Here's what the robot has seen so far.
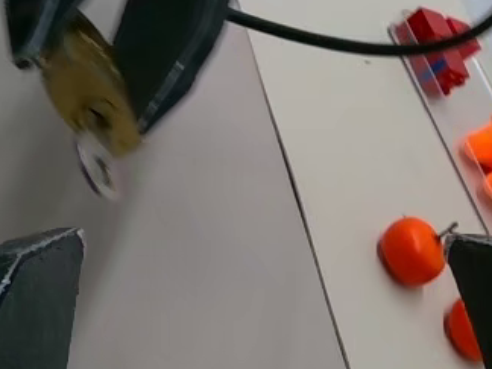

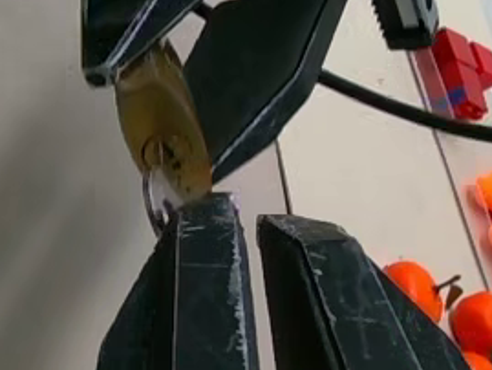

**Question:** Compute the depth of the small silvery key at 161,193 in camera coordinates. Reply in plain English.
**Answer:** In camera coordinates, the small silvery key at 161,193 has a depth of 4.7 inches.

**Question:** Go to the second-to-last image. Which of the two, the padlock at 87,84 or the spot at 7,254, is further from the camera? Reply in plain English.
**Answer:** Ranking the padlock at 87,84 and the spot at 7,254 by depth, the farther comes out as the padlock at 87,84.

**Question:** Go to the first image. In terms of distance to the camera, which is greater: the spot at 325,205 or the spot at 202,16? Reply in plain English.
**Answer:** Comparing how far the spot at 325,205 and the spot at 202,16 are from the camera, the farther is the spot at 325,205.

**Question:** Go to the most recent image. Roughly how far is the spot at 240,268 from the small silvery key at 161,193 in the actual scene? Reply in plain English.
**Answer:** As the crow flies, the spot at 240,268 to the small silvery key at 161,193 is 1.8 inches.

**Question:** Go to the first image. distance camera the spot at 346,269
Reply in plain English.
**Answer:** In camera coordinates, the spot at 346,269 has a depth of 13.7 inches.

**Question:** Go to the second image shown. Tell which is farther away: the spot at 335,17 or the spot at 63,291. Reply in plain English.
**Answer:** As for the spot at 335,17 and the spot at 63,291, the farther away is the spot at 63,291.

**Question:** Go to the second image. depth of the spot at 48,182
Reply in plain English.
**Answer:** In camera coordinates, the spot at 48,182 has a depth of 10.7 inches.

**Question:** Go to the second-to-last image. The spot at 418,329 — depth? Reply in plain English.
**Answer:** The depth of the spot at 418,329 is 14.1 inches.

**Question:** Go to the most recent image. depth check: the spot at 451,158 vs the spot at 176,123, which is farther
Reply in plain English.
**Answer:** Between the spot at 451,158 and the spot at 176,123, the more distant from the lens is the spot at 451,158.

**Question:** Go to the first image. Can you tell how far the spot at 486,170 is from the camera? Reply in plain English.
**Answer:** Along the camera's viewing axis, the spot at 486,170 is 20.1 inches out.

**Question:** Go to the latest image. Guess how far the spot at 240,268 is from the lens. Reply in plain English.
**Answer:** Measured from the camera, the spot at 240,268 is 3.0 inches away.

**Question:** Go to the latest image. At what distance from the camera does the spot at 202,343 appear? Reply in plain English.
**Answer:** In camera coordinates, the spot at 202,343 has a depth of 2.6 inches.

